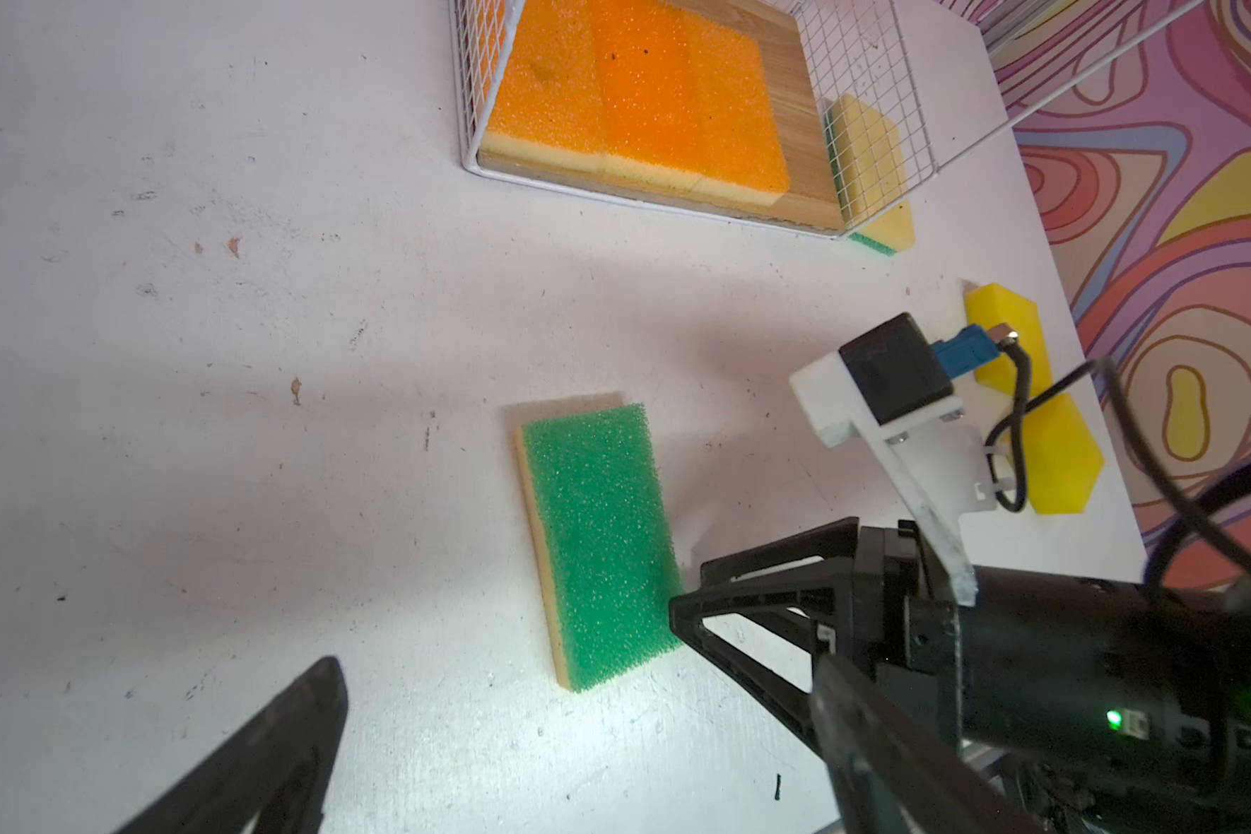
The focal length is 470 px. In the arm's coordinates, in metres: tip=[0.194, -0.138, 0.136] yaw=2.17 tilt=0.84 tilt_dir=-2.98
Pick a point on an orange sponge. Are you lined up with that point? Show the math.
Orange sponge: at (745, 160)
Spot straight below the gripper: (444, 620)
Offset right in the image ~ 0.165 m
Offset up in the image ~ 0.254 m
Image right, in the arm's axes = (cos(yaw), sin(yaw)) = (cos(2.17), sin(2.17)) = (-0.564, 0.826)
Image up, in the arm's axes = (-sin(yaw), cos(yaw)) = (-0.826, -0.564)
Move = offset right * image right + offset up * image up = 0.165 * (-0.564, 0.826) + 0.254 * (-0.826, -0.564) = (-0.303, -0.007) m
Goal = tip + move = (0.194, -0.138) + (-0.303, -0.007) = (-0.109, -0.145) m
Distance to move = sqrt((-0.303)**2 + (-0.007)**2) = 0.303 m
Lined up (within 0.02 m)? 0.303 >= 0.02, so no
